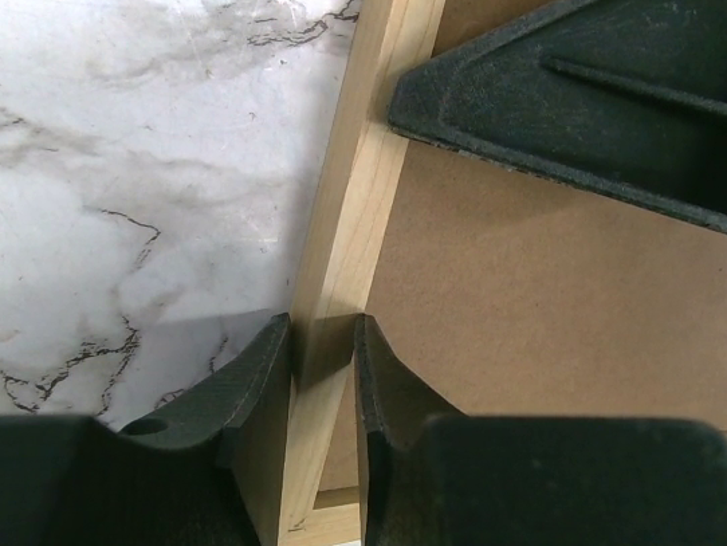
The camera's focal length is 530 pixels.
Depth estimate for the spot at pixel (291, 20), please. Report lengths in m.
0.127m
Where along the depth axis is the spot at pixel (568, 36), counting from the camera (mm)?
116mm
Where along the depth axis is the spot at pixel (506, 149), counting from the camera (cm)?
12.1cm
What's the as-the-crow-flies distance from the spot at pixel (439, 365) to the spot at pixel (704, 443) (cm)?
15.6cm
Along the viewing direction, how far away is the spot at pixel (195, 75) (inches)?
4.7in
